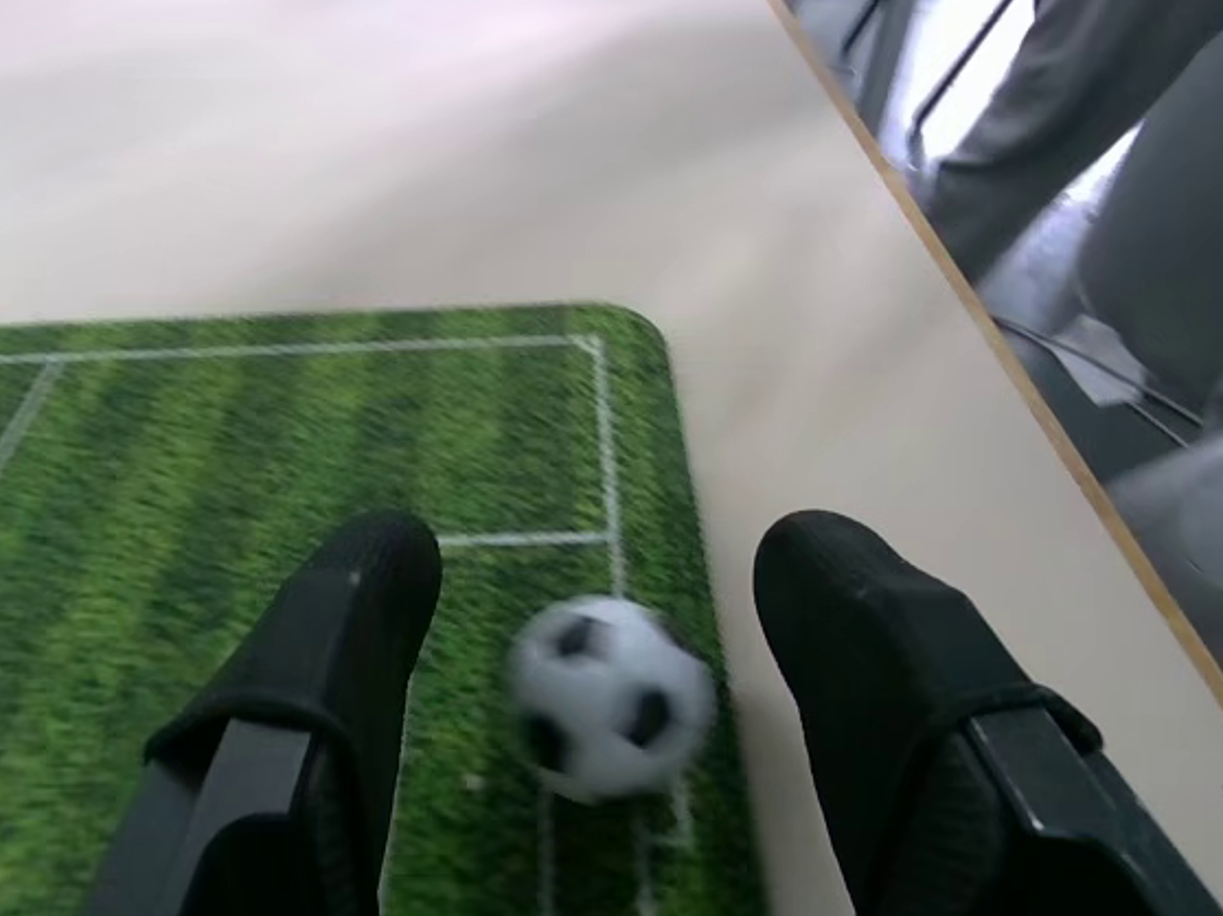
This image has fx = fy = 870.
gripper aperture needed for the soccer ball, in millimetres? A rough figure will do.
About 23 millimetres

